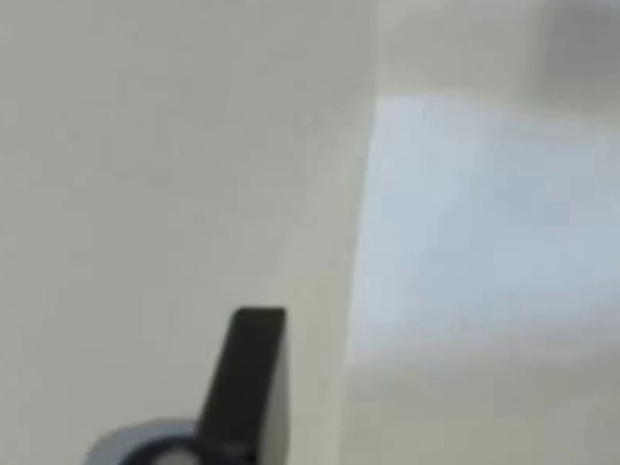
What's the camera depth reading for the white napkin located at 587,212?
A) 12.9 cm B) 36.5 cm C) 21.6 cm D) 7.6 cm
C

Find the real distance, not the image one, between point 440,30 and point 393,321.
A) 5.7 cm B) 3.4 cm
A

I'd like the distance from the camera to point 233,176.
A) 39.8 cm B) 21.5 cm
B

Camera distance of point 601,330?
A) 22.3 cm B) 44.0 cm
A

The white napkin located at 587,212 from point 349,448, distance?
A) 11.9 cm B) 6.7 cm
B

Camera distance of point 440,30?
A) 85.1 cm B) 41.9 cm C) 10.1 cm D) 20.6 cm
D

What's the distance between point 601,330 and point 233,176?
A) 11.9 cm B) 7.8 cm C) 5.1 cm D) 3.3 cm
B

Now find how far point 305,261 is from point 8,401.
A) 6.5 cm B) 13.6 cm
A

